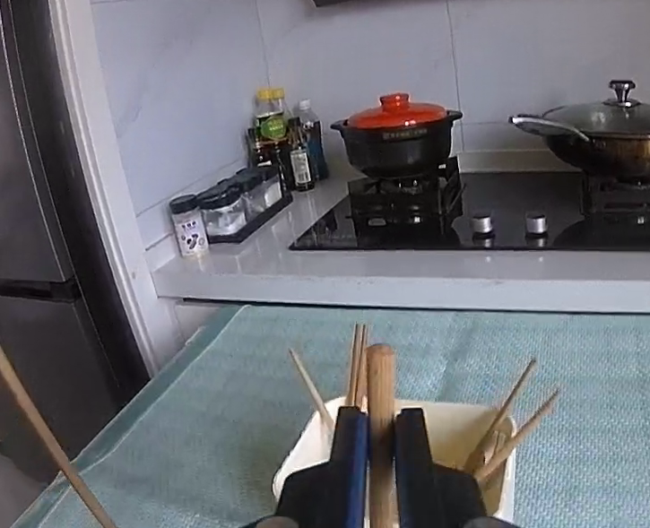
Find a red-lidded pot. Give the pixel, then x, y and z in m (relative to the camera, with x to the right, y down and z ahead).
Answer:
(397, 136), at (0.128, -0.229, 0.965)

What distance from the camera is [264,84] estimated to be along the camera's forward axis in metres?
1.361

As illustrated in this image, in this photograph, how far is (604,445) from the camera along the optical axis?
490 millimetres

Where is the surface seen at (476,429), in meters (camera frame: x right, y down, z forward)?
(0.119, 0.133, 0.414)

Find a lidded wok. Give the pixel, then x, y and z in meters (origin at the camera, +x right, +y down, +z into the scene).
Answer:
[614,132], at (0.453, -0.212, 0.767)

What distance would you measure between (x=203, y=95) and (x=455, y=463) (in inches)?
37.58

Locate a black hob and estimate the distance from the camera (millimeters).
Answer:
(520,221), 909 millimeters

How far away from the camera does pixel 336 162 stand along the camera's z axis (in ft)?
4.581

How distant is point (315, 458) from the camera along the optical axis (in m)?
0.409

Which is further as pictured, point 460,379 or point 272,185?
point 272,185

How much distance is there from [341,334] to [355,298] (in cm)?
7.7

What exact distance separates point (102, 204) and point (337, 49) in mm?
701

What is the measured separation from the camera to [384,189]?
104.4cm

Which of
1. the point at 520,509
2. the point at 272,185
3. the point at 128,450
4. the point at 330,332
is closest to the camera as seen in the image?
the point at 520,509

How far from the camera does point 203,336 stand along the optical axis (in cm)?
86.4

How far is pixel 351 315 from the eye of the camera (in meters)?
0.827

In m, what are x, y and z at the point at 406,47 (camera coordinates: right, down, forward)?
(0.183, -0.508, 1.214)

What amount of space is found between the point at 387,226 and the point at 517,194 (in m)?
0.277

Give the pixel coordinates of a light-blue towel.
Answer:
(637, 463)

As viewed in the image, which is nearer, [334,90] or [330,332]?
[330,332]

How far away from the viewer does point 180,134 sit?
107.6cm

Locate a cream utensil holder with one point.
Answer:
[309, 454]
